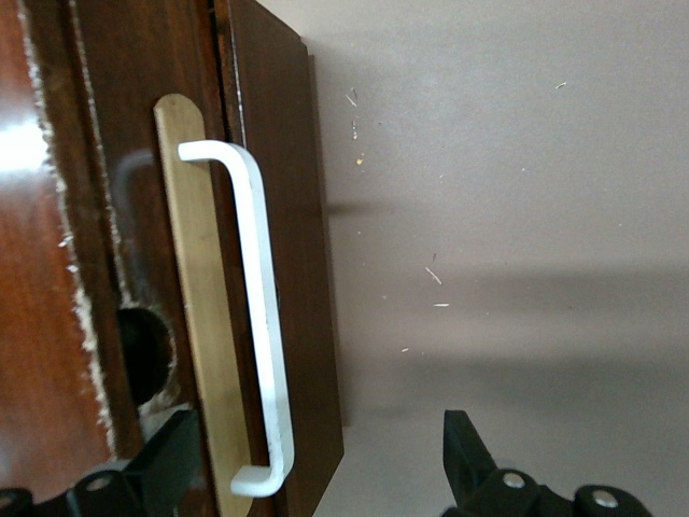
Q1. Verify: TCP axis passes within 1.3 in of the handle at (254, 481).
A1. No

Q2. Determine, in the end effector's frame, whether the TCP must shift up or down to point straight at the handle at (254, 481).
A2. Go down.

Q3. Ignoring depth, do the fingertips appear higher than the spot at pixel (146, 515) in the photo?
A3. Yes.

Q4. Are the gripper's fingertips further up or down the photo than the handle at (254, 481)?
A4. The gripper's fingertips are further up in the photo.

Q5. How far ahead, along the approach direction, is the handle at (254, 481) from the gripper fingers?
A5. Roughly 2.8 cm ahead of the tips.

